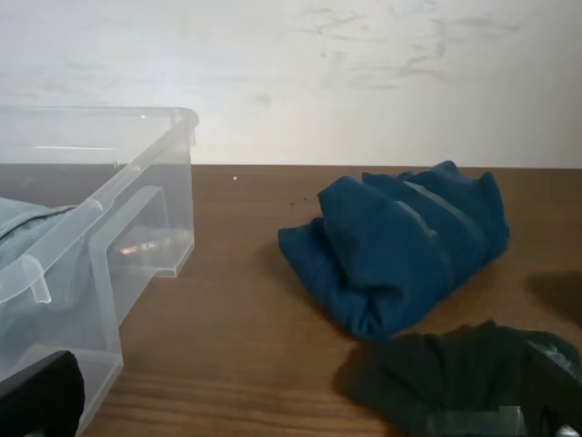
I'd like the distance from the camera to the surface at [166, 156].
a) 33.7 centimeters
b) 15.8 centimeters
a)
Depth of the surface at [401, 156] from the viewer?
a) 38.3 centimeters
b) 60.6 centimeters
b)
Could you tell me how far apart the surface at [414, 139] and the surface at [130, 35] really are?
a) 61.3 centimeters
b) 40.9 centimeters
b)
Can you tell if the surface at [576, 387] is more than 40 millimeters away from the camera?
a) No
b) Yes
b)
